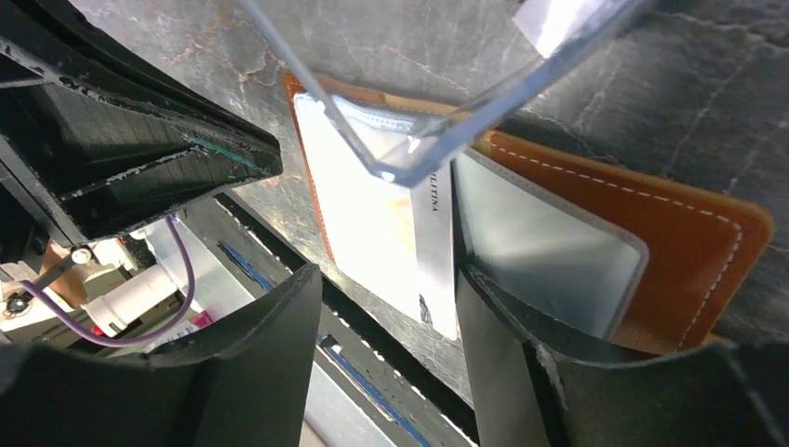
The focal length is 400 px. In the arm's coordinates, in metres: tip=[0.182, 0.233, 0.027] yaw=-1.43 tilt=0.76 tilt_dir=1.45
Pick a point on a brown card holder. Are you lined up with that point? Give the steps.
Brown card holder: pixel (705, 232)
Spot straight below the gripper: (410, 254)
Error right in the picture ≈ 0.076 m
Error up in the picture ≈ 0.053 m
Picture right, in the arm's axes = (cos(yaw), sin(yaw)) = (cos(-1.43), sin(-1.43)) = (0.140, -0.990)
Picture up, in the arm's axes = (-sin(yaw), cos(yaw)) = (0.990, 0.140)
Move = error right × picture right + error up × picture up = 0.076 × (0.140, -0.990) + 0.053 × (0.990, 0.140) = (0.063, -0.068) m
New position = tip + move = (0.182, 0.233) + (0.063, -0.068) = (0.245, 0.165) m
Length of the move = √(0.063² + (-0.068)²) = 0.093 m
Lined up (within 0.02 m)? 0.093 ≥ 0.02, so no
